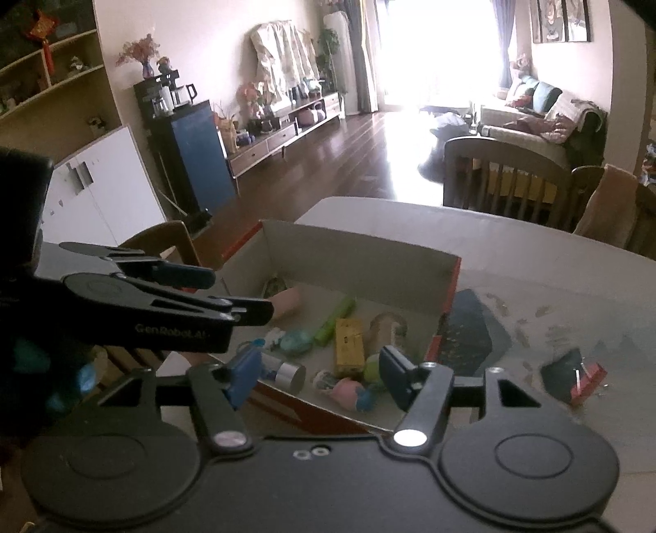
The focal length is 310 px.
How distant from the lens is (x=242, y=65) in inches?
99.10

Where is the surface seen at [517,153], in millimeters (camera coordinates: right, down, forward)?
(624, -411, 770)

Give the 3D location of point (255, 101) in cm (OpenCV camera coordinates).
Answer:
(-69.5, -187.5, 272.3)

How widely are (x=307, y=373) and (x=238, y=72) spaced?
3227mm

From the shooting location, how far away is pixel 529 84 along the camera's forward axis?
2.329 metres

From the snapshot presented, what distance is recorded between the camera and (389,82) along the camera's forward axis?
397.5 cm

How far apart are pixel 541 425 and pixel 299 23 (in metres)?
4.516

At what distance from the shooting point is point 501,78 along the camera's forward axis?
3.114 meters

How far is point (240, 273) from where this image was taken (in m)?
0.415

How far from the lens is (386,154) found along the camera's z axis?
2.858m

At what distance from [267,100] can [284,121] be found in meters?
0.317

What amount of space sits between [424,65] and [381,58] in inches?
26.68

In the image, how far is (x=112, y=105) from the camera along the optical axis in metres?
1.352

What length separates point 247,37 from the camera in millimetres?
2397

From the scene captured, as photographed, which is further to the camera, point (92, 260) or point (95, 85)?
point (95, 85)

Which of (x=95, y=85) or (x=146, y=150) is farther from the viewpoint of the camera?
(x=146, y=150)

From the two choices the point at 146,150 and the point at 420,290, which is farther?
the point at 146,150
